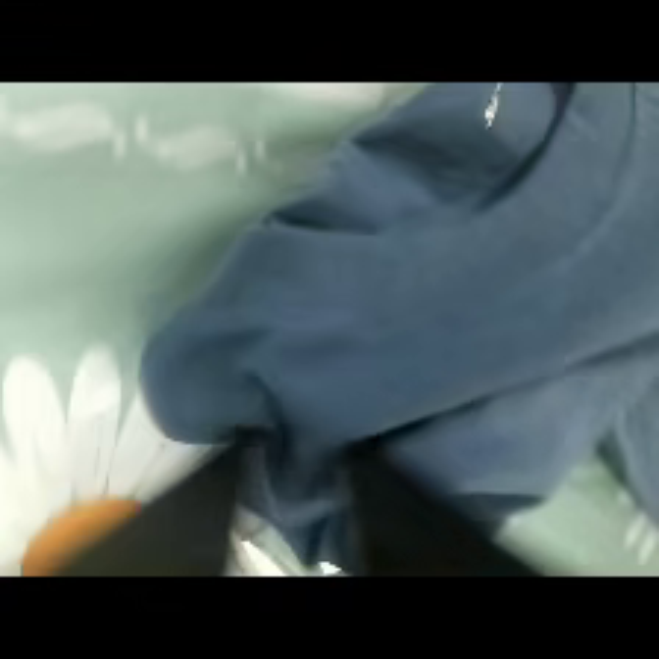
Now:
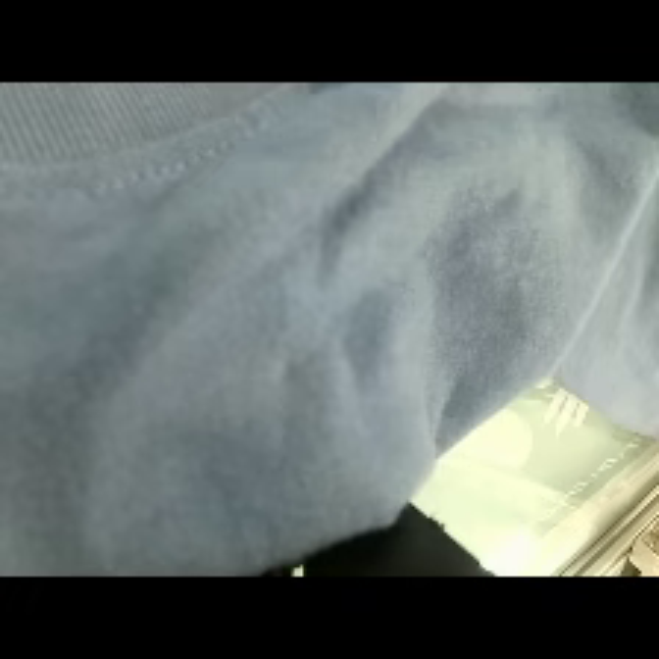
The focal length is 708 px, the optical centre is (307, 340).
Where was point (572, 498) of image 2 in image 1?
out of view
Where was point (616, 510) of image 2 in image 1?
out of view
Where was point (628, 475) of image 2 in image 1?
out of view
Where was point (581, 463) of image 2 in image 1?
out of view
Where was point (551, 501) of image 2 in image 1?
out of view
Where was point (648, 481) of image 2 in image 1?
out of view
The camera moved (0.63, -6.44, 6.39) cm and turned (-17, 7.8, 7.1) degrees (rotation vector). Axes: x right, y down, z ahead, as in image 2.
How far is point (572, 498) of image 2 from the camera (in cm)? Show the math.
Same point in image 1: out of view, so can't triangulate
Estimated depth ≈ 39.1 cm
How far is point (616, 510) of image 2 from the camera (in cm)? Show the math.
Same point in image 1: out of view, so can't triangulate
Estimated depth ≈ 45.9 cm
